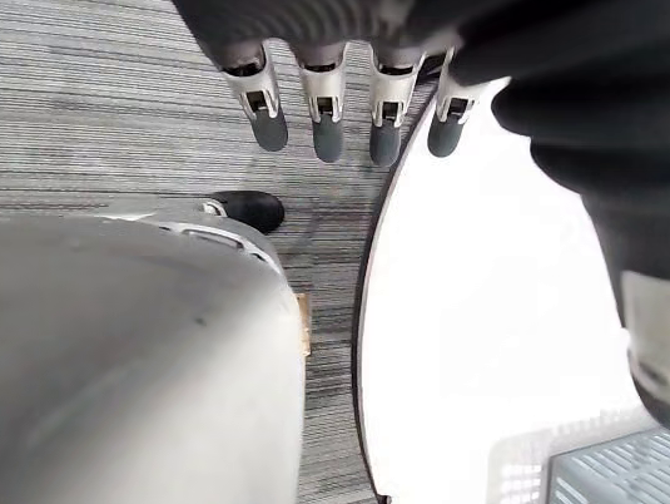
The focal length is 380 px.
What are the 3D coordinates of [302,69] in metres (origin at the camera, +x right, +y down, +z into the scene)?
(-0.011, -0.066, 0.137)

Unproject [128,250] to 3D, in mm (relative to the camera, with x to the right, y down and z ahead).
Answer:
(-72, -1, 141)

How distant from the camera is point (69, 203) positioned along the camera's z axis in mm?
532

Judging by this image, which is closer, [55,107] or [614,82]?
[614,82]

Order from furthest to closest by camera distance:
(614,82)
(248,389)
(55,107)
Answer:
(55,107)
(248,389)
(614,82)

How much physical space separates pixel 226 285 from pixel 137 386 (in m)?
0.055

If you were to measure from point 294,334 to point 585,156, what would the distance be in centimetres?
13.7

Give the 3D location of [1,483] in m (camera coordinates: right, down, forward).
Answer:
(-0.060, 0.042, 0.074)

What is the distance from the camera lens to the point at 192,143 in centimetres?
55.4

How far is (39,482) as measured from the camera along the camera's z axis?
7.7cm

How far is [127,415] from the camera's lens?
94 millimetres

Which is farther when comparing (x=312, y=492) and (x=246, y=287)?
(x=312, y=492)

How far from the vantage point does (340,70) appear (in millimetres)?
142

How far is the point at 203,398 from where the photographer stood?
4.31 inches

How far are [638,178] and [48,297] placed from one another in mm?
140

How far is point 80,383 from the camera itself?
0.094m

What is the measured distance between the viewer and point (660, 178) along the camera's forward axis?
0.057 m

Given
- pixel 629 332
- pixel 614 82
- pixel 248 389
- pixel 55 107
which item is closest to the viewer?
pixel 614 82

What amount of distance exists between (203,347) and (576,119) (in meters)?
0.112

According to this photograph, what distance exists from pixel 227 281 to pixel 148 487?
0.246 feet

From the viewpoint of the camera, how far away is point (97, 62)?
52.5 centimetres

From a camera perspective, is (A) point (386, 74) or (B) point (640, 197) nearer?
(B) point (640, 197)

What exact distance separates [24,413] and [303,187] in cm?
52.0
